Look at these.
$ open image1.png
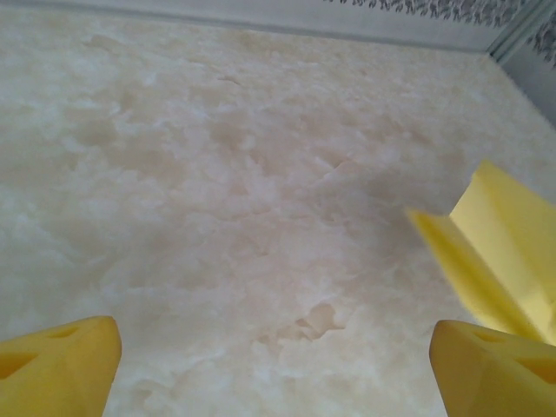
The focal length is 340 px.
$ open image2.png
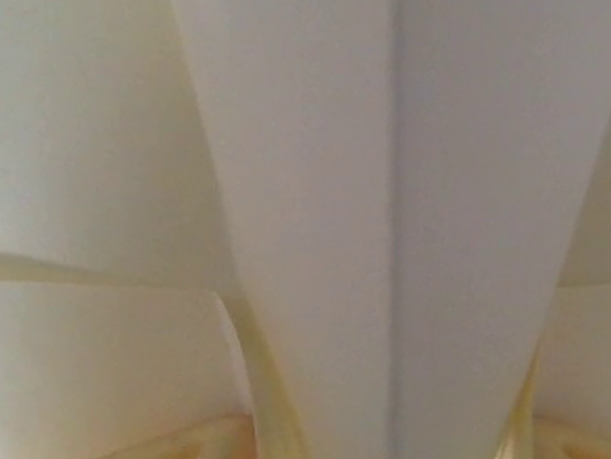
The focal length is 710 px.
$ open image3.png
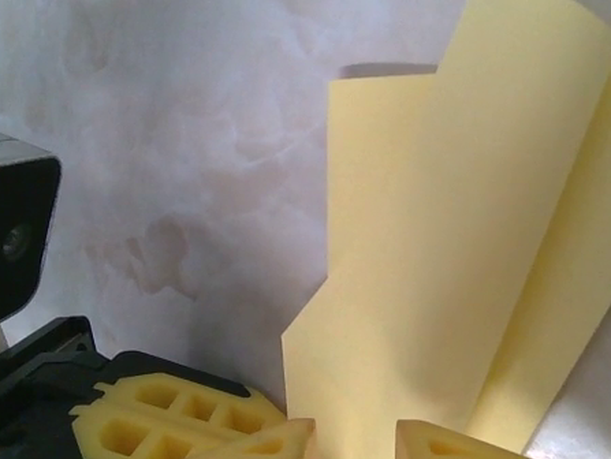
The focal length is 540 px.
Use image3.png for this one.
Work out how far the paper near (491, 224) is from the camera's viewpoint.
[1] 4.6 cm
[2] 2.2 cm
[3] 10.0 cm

3

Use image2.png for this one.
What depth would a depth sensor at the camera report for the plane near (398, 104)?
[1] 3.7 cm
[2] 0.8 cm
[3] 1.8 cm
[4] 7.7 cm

4

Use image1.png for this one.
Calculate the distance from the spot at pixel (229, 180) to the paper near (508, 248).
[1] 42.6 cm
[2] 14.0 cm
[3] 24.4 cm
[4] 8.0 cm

3

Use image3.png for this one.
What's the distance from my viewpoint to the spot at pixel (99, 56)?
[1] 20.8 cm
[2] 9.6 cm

1

